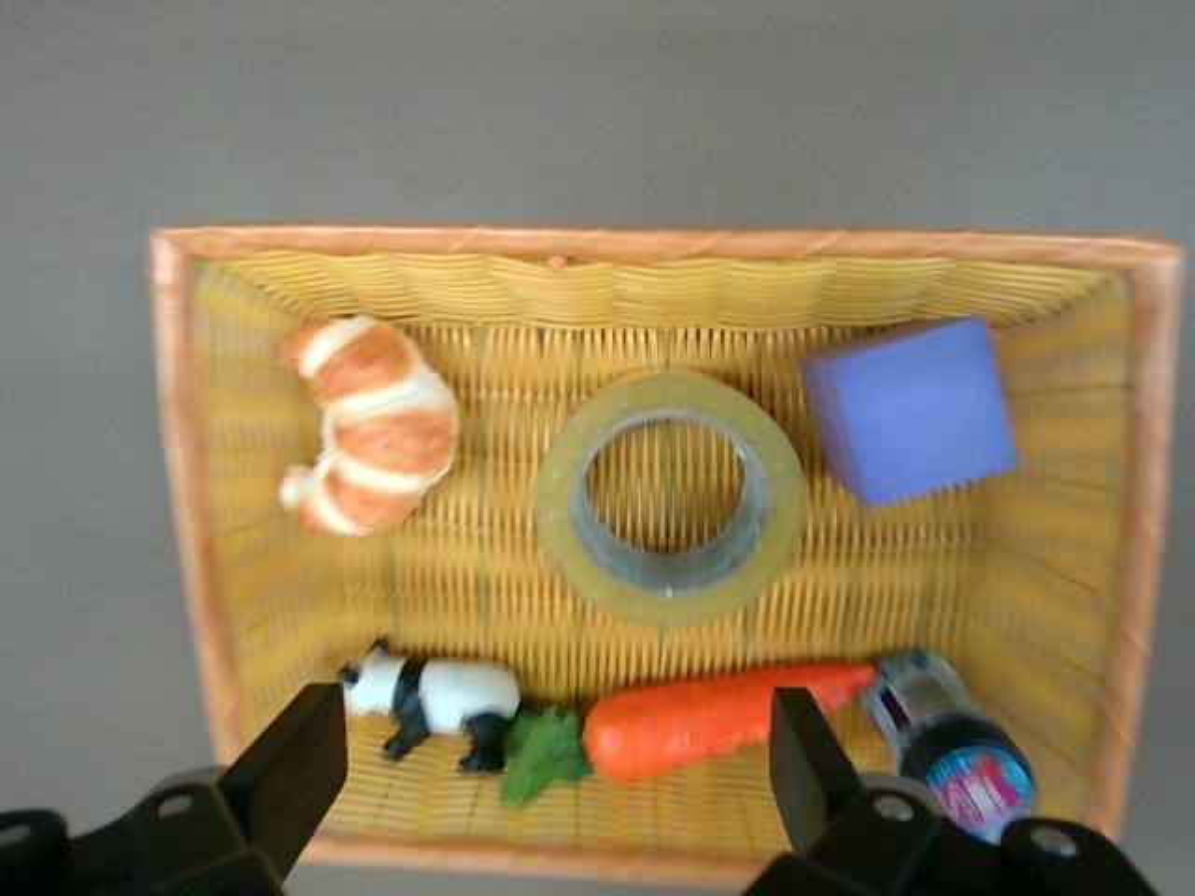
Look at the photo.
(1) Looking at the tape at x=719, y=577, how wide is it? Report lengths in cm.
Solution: Just about 11.2 cm.
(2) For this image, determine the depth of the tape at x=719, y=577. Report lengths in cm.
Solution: 31.7 cm.
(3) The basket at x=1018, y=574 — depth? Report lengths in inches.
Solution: Its depth is about 13.1 in.
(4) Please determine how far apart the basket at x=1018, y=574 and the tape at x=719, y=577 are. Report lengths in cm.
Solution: That's roughly 14.2 cm.
